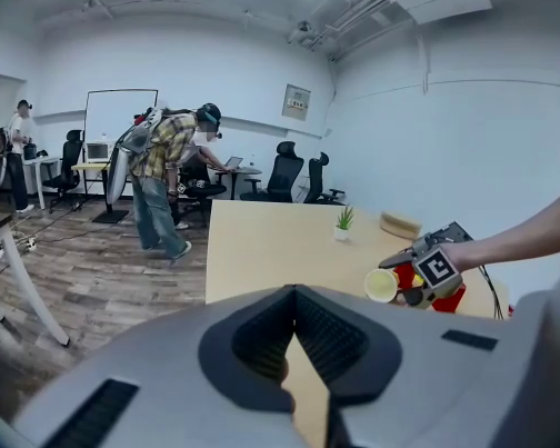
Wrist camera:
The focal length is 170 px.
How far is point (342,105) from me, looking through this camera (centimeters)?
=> Close to 226.0 centimeters.
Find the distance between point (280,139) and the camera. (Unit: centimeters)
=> Maybe 263.0 centimeters.
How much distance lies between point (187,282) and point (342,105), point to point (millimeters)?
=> Roughly 3186 millimeters in a straight line.
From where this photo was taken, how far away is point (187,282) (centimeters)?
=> 121.2 centimeters.
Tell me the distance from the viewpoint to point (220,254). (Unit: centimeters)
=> It's about 42.0 centimeters away.
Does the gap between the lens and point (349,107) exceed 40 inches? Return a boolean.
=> true
